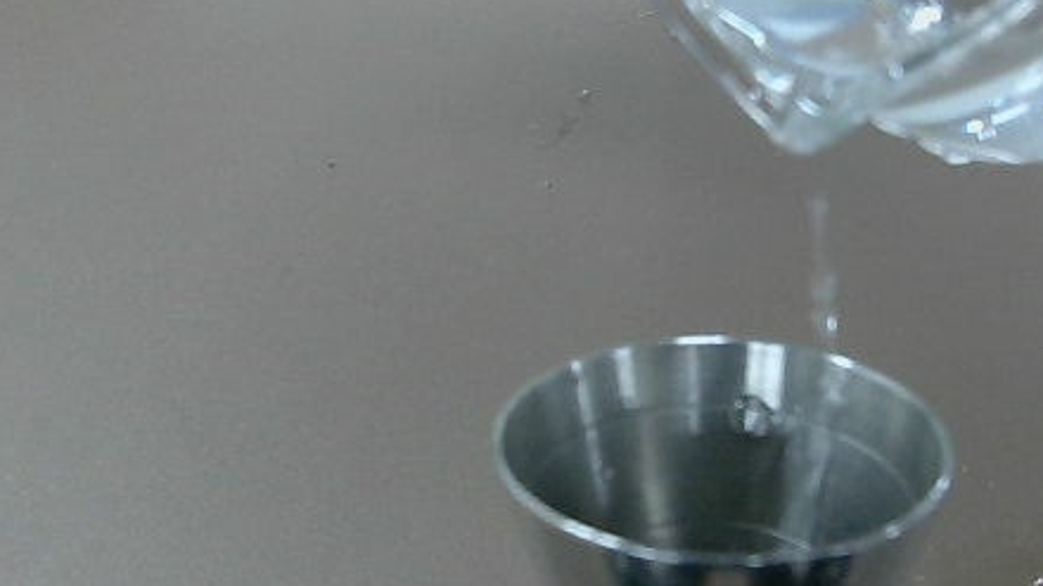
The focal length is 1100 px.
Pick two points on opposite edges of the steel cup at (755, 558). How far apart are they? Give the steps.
Actual size ≈ 3.6 cm
Endpoints: (534, 558), (909, 558)
Size in the image = 909 − 534 = 375 px
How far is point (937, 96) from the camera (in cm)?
10.0
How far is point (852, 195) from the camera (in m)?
0.428
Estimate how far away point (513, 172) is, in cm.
45.3
